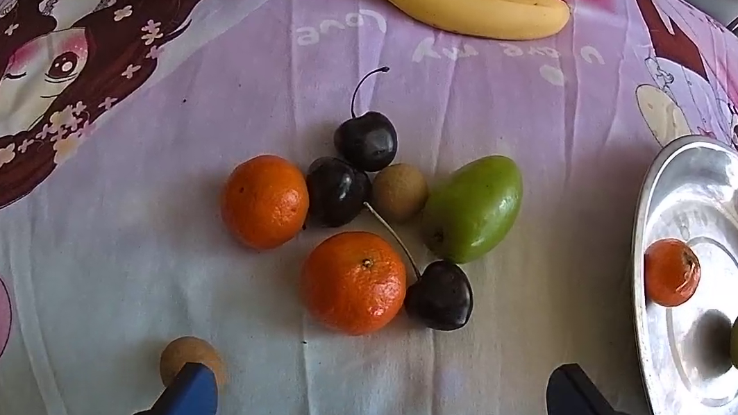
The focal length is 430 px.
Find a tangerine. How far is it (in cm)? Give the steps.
Location: (352, 278)
Endpoints: (317, 246), (391, 320)
Size in pixels = √((391 - 317)² + (320 - 246)²) = 105 px
Physical size ≈ 3.9 cm
Distance from the camera = focal length × physical size / size in pixels = 430 × 3.9 / 105 = 16.0 cm
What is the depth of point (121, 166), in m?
0.17
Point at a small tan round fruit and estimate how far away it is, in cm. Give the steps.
Location: (398, 184)
Endpoints: (374, 205), (425, 179)
Size in pixels = √((425 - 374)² + (205 - 179)²) = 57 px
Physical size ≈ 2.5 cm
Distance from the camera = focal length × physical size / size in pixels = 430 × 2.5 / 57 = 18.9 cm
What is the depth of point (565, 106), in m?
0.23
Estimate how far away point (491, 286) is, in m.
0.19
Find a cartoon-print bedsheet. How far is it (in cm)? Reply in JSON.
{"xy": [35, 137], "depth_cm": 17.1}
